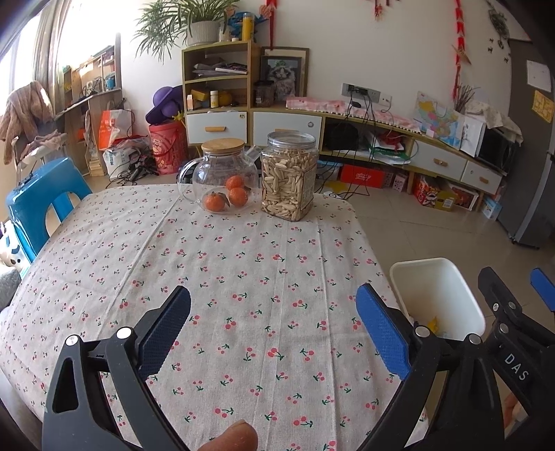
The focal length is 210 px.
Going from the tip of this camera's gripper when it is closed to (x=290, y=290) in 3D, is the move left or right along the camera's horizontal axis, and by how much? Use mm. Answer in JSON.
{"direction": "right", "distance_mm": 23}

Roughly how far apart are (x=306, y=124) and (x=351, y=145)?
11.11 inches

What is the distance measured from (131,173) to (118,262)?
1380 mm

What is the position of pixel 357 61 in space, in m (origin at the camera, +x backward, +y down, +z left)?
(-0.945, -1.047, -0.520)

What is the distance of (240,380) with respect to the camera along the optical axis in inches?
7.25

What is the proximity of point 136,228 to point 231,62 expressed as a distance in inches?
49.06

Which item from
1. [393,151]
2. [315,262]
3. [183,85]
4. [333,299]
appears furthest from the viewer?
[393,151]

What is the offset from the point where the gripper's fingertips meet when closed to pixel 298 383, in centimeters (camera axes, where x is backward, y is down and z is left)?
(-5.2, 12.8, -2.7)

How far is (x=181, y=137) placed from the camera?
1.20 m

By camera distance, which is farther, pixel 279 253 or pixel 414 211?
pixel 414 211

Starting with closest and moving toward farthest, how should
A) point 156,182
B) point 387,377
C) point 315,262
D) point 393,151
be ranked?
point 387,377, point 315,262, point 393,151, point 156,182

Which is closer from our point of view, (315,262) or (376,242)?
(315,262)

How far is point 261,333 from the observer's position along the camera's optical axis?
23.1cm

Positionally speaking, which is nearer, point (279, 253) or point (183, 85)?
point (279, 253)

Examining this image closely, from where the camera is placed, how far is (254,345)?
21.9cm

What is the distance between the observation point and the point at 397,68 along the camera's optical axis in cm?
90.3

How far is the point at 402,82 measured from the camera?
3.136 ft

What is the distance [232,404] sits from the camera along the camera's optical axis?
0.526 feet

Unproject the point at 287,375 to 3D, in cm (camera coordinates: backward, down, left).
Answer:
(-19.0, 15.6, -1.5)

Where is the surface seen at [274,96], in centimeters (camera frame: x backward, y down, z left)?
(-115.8, -83.2, -0.9)

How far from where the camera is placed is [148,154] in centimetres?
129.0

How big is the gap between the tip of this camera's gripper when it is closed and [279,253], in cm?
20.5

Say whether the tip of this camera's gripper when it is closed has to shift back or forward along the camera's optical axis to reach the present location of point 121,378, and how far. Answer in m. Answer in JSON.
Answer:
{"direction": "back", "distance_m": 0.090}

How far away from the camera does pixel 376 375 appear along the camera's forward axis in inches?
7.23

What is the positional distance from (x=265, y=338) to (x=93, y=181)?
1919 millimetres

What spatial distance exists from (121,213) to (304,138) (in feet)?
1.39

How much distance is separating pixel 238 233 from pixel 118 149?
1.52 m
